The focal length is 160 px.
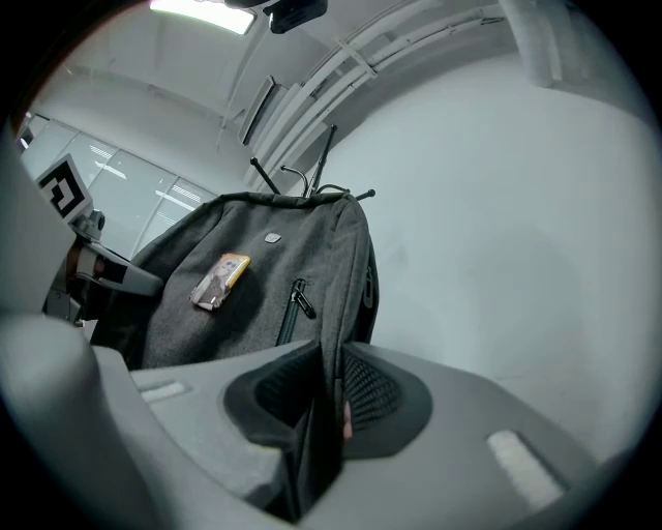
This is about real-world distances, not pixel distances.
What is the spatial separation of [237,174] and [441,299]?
2.652m

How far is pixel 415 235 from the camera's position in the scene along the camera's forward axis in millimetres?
427

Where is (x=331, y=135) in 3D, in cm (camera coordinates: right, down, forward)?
(-0.4, -40.3, 40.2)

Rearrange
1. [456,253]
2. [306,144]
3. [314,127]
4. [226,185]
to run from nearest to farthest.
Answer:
[456,253]
[314,127]
[306,144]
[226,185]

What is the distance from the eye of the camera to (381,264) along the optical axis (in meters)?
0.479

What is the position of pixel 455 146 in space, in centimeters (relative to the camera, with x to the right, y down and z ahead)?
(44.6, -43.1, 39.6)

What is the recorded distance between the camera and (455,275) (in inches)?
12.18

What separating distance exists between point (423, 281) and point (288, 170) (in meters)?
0.608

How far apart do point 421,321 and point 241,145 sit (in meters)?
3.063

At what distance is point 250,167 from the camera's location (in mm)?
1696

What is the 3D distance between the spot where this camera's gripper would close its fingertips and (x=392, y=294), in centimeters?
35.3

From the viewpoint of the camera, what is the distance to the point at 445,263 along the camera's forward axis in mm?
337

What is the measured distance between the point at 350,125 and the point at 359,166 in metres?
0.956

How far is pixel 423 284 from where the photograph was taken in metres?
0.361

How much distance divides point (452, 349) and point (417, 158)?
0.668 m

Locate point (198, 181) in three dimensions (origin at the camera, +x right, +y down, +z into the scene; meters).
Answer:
(-1.738, -1.078, 1.503)

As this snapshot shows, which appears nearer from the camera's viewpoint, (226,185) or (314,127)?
(314,127)

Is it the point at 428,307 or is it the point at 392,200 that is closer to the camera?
the point at 428,307

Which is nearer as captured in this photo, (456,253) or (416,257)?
(456,253)

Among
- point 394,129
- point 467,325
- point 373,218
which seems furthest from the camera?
point 394,129

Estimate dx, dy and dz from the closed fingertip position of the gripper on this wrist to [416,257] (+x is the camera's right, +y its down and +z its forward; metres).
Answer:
(0.238, -0.075, 0.295)

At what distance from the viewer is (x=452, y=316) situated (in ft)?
0.933

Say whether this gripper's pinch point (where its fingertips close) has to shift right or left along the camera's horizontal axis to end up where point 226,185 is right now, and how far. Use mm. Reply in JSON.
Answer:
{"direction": "left", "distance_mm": 1451}

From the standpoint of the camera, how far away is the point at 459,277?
0.988 feet

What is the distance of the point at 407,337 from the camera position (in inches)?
13.35

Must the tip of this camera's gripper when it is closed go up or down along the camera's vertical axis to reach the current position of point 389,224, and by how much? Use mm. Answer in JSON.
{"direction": "up", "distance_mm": 195}

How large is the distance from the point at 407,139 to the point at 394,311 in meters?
0.795
